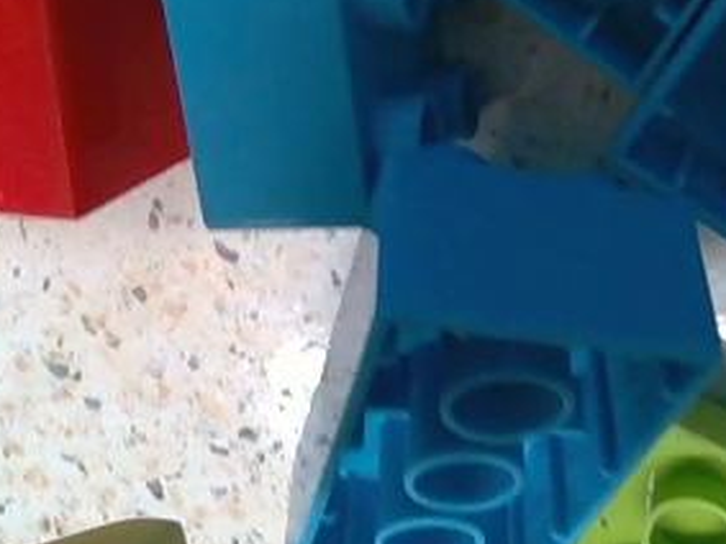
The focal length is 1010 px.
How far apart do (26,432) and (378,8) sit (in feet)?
0.355

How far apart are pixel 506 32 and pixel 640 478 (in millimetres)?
61

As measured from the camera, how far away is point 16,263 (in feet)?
0.538

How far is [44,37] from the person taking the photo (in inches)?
4.31

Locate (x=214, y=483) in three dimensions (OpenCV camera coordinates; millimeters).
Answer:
(-23, 33, 168)

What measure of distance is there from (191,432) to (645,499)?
0.236 feet

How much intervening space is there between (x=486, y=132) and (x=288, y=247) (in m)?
0.034

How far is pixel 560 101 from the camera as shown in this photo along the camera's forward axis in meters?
0.123

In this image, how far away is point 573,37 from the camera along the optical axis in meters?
0.098

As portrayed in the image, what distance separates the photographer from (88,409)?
0.560ft

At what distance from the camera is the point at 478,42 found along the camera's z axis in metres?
0.124

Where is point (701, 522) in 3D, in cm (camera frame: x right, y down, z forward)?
(4.5, 3.3, 13.0)

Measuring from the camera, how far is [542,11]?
0.099 m

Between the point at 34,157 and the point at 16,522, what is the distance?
92mm

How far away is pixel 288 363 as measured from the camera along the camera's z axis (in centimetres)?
15.4

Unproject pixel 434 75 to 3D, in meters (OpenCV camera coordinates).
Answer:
(0.009, -0.023, 0.119)

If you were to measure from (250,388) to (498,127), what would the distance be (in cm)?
5.8

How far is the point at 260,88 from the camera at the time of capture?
10.3 cm
